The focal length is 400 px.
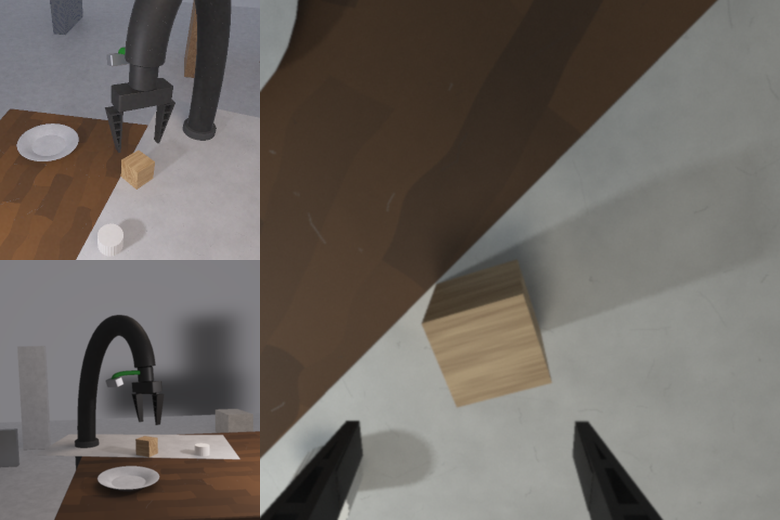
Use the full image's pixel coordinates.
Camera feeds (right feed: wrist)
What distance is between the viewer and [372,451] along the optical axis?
0.278 meters

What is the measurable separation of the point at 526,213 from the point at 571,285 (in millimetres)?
53

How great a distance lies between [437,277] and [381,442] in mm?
133

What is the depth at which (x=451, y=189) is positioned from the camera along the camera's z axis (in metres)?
0.222

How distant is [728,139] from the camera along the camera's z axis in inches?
8.79

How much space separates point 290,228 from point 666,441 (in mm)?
282

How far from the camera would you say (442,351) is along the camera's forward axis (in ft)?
0.644

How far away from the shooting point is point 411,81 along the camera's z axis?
203 mm

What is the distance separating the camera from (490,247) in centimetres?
23.4

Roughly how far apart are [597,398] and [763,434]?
0.118m

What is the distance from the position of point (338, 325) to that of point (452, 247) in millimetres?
91

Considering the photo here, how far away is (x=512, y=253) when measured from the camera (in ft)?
0.775

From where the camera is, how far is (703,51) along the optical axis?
8.21 inches

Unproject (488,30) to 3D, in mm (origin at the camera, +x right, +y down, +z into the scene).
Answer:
(-16, -114, 199)

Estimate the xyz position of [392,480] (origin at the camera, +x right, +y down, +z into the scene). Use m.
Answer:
(-0.094, 0.163, 0.287)

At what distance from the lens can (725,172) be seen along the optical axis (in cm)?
22.9

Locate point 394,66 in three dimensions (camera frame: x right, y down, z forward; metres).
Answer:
(-0.065, -0.100, 0.200)

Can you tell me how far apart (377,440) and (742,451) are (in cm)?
25.4
